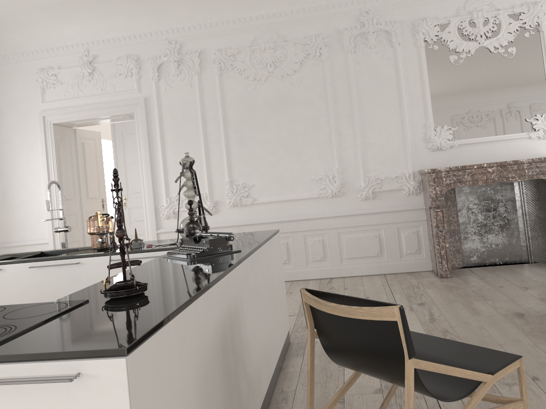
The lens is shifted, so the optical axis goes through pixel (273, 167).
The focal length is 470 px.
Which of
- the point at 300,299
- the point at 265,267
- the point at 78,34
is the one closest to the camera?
the point at 265,267

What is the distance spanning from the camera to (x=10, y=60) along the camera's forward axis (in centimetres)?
666

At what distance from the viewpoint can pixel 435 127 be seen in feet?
19.0

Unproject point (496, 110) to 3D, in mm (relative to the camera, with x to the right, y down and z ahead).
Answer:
(2701, -683, 5704)

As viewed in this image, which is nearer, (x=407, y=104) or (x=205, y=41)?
(x=407, y=104)

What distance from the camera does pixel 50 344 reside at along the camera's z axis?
1210 millimetres

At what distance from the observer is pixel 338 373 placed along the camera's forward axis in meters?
3.01

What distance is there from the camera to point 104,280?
211cm

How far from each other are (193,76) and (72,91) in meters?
1.75

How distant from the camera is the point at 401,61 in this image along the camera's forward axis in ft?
19.3

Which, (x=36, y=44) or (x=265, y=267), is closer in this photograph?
(x=265, y=267)

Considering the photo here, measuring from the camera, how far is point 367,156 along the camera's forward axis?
5.92 meters

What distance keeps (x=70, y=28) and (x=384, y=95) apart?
431 centimetres

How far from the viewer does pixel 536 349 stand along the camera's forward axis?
3059 mm

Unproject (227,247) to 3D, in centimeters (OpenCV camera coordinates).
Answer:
(-25, 45, 262)

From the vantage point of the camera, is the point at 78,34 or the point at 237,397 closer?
the point at 237,397

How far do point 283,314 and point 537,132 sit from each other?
13.2ft

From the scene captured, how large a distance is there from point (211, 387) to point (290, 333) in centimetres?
232

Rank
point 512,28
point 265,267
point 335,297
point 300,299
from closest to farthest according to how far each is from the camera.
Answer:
1. point 335,297
2. point 265,267
3. point 300,299
4. point 512,28

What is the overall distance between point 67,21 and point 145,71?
4.09 feet

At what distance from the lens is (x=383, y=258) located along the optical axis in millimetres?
5856

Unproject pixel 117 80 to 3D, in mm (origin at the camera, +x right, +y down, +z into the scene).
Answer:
(-2124, -1179, 6440)

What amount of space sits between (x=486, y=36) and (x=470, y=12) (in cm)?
35
